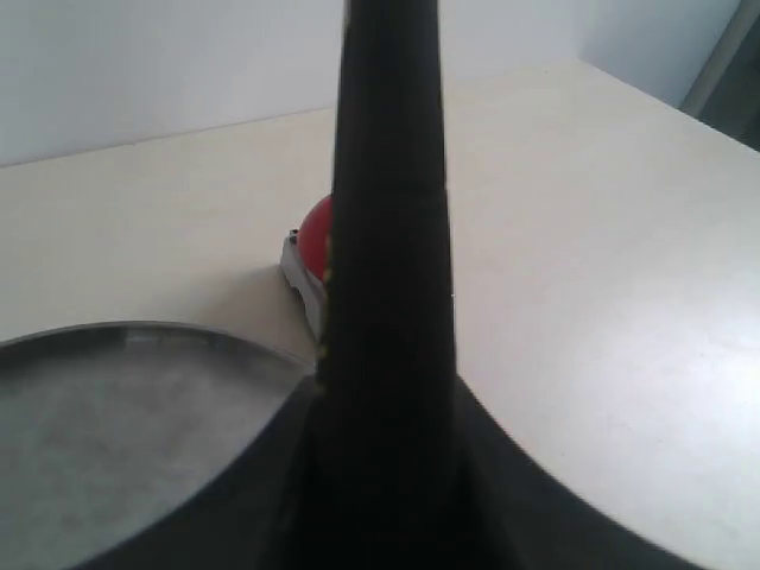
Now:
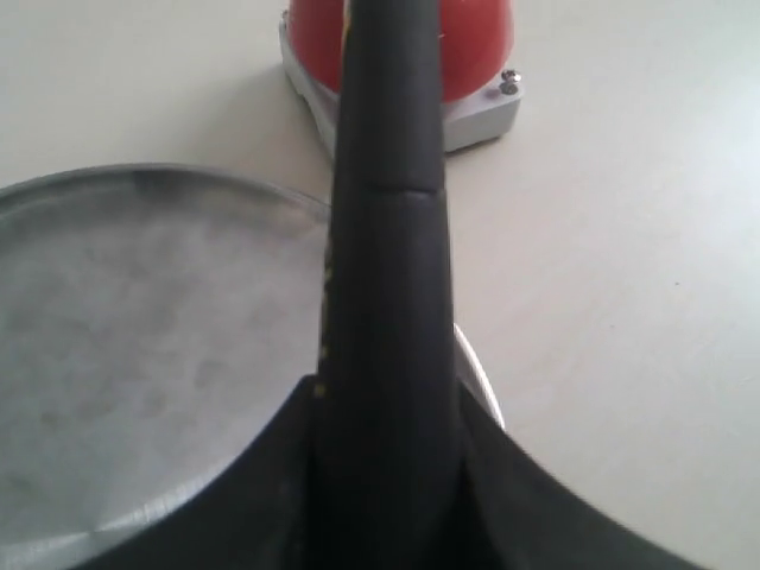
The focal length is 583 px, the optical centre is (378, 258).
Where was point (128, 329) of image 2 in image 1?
[141, 449]
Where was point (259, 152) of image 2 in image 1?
[257, 324]
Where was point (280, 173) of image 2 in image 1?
[273, 342]
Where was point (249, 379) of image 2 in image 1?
hidden
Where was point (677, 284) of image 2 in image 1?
[562, 455]
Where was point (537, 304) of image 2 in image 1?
hidden
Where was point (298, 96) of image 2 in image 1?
[291, 289]
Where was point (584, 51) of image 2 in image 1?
[494, 286]
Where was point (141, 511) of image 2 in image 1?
out of view
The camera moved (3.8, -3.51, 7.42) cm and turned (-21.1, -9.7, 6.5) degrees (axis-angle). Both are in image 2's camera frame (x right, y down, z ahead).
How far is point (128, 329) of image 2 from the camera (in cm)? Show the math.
In image 1: (141, 449)
Lens distortion: small
With the camera's turn undone = (141, 449) rotated by (21.1, 9.7, -6.5) degrees = (268, 242)
Disparity in x = 268 - 128 = 140 px
Pixels from centre = 268 - 378 = -110 px
Depth = (focal length * move right - pixels from centre * move ahead) / disparity = (583 * 3.8 - (-110) * 7.42) / 140 = (2215.4 - (-816.2)) / 140 = 3031.6 / 140 = 21.7 cm
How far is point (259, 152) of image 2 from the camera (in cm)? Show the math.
In image 1: (257, 324)
Lens distortion: small
With the camera's turn undone = (257, 324) rotated by (21.1, 9.7, -6.5) degrees = (353, 114)
Disparity in x = 353 - 259 = 94 px
Pixels from centre = 353 - 378 = -25 px
Depth = (focal length * move right - pixels from centre * move ahead) / disparity = (583 * 3.8 - (-25) * 7.42) / 94 = (2215.4 - (-185.5)) / 94 = 2400.9 / 94 = 25.5 cm
